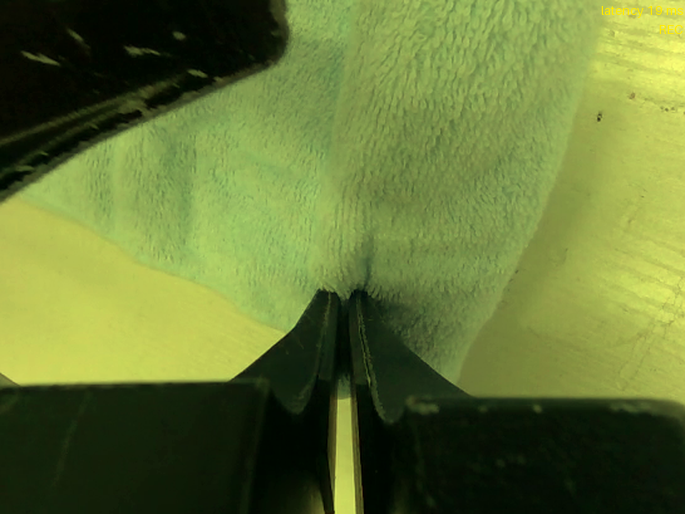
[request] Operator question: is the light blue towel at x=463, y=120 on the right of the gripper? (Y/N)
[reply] Y
